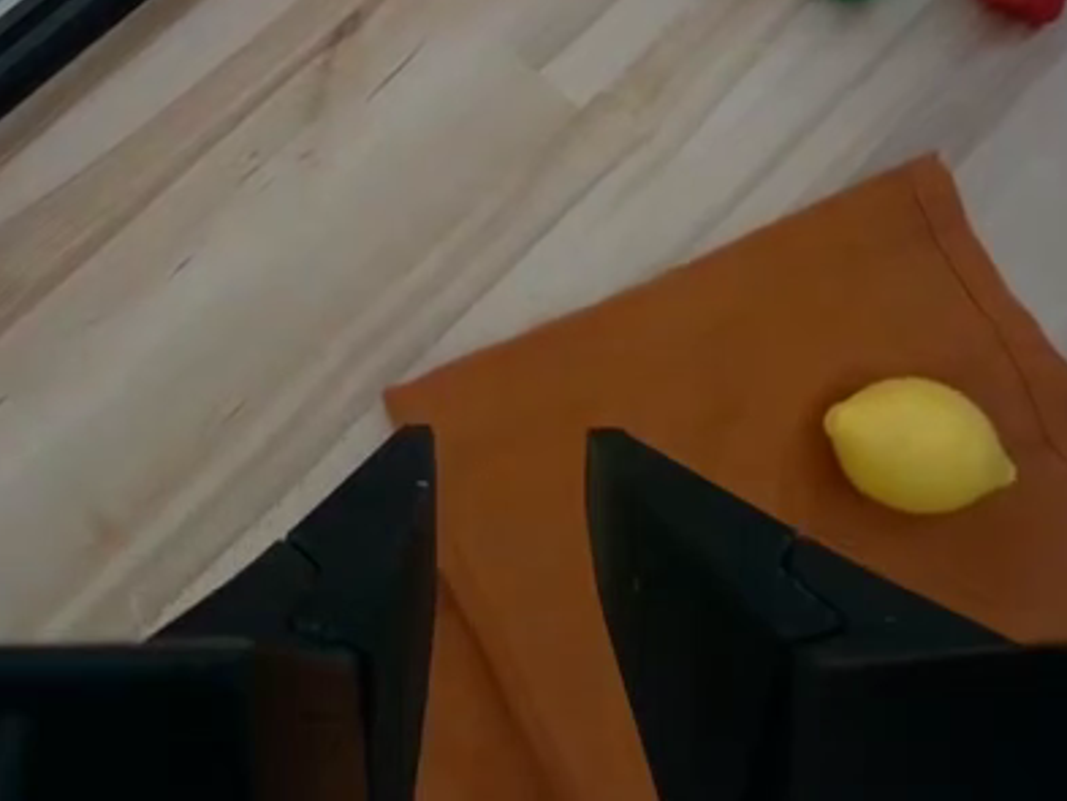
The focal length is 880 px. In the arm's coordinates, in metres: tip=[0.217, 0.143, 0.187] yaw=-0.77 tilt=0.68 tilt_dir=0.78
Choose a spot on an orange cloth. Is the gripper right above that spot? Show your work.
Orange cloth: at (848, 300)
Where the gripper would land: (454, 571)
Error right in the image: about 0.144 m
Error up in the image: about 0.095 m
Image right, in the arm's axes = (cos(yaw), sin(yaw)) = (cos(-0.77), sin(-0.77)) = (0.718, -0.696)
Image up, in the arm's axes = (-sin(yaw), cos(yaw)) = (0.696, 0.718)
Move = error right * image right + error up * image up = 0.144 * (0.718, -0.696) + 0.095 * (0.696, 0.718) = (0.170, -0.032) m
New position = tip + move = (0.217, 0.143) + (0.170, -0.032) = (0.387, 0.111) m
Distance to move = sqrt(0.170^2 + (-0.032)^2) = 0.173 m
Lined up (within 0.02 m)? 0.173 >= 0.02, so no
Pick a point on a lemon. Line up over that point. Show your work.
Lemon: at (921, 452)
Where the gripper would land: (454, 571)
Error right in the image: about 0.146 m
Error up in the image: about 0.035 m
Image right, in the arm's axes = (cos(yaw), sin(yaw)) = (cos(-0.77), sin(-0.77)) = (0.718, -0.696)
Image up, in the arm's axes = (-sin(yaw), cos(yaw)) = (0.696, 0.718)
Move = error right * image right + error up * image up = 0.146 * (0.718, -0.696) + 0.035 * (0.696, 0.718) = (0.129, -0.076) m
New position = tip + move = (0.217, 0.143) + (0.129, -0.076) = (0.346, 0.067) m
Distance to move = sqrt(0.129^2 + (-0.076)^2) = 0.150 m
Lined up already (within 0.02 m)? 0.150 >= 0.02, so no
